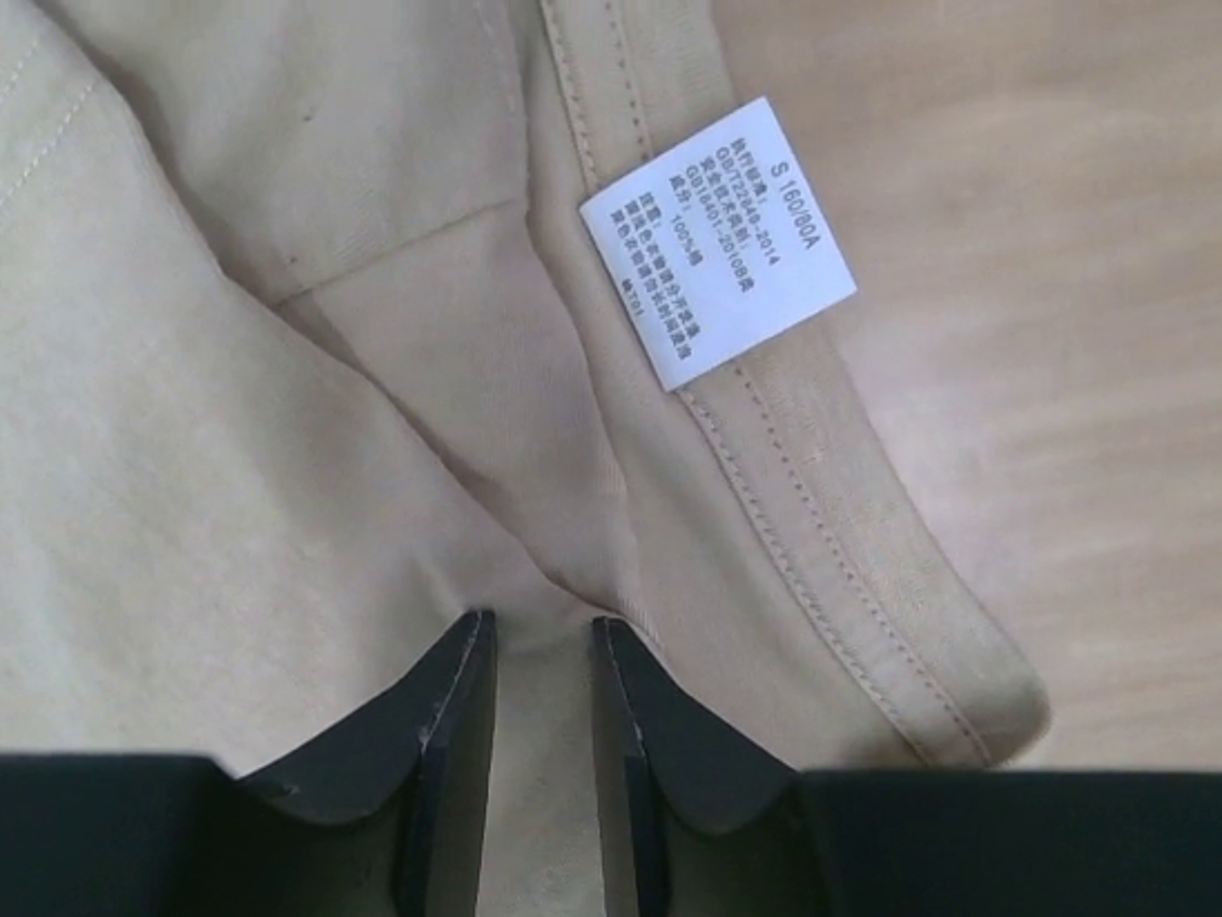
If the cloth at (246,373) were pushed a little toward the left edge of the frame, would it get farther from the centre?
yes
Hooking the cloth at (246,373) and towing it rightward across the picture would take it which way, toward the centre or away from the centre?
toward the centre
